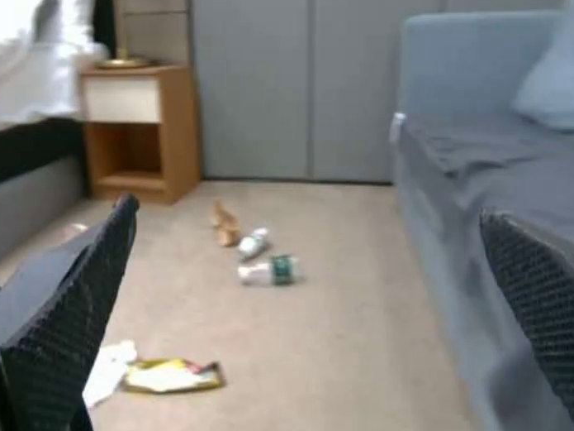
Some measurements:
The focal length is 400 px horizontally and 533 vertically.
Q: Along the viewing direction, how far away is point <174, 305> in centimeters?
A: 102 cm
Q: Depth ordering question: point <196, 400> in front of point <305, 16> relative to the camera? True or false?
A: true
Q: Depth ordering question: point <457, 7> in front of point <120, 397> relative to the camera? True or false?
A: false
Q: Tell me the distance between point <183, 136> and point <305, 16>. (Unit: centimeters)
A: 64 cm
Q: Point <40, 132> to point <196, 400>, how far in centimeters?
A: 107 cm
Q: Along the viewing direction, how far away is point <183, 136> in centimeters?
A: 173 cm
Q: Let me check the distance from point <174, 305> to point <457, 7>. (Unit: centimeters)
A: 140 cm
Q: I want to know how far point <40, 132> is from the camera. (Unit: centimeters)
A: 140 cm
